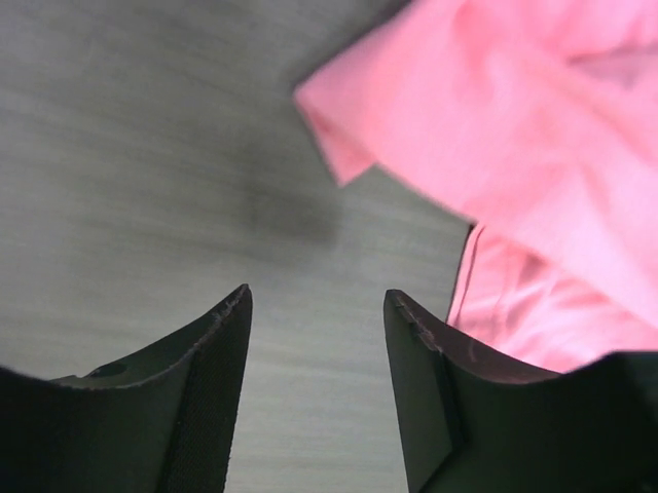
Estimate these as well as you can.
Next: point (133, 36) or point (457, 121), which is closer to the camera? Point (133, 36) is closest.
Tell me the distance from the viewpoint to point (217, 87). About 5.6 inches.
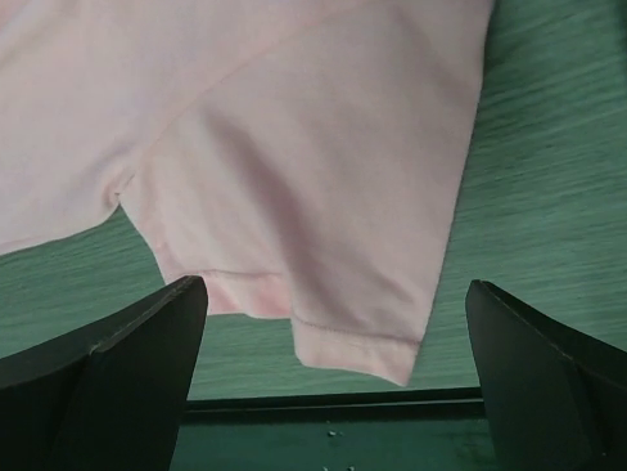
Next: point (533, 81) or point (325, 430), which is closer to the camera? Point (533, 81) is closest.
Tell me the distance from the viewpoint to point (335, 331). About 10.0 inches.
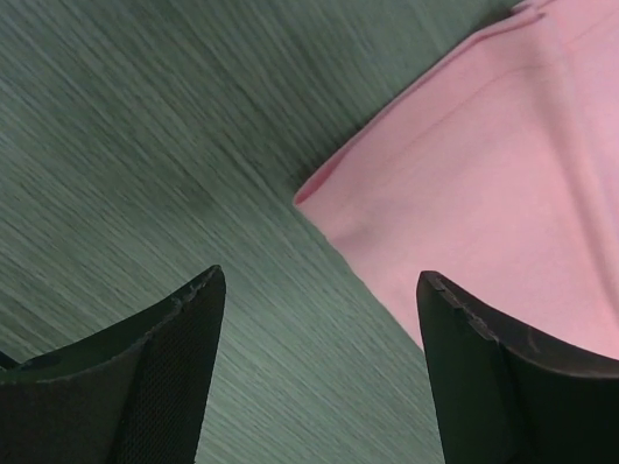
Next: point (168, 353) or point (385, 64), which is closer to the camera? Point (168, 353) is closest.
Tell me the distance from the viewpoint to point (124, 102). About 6.0 inches.
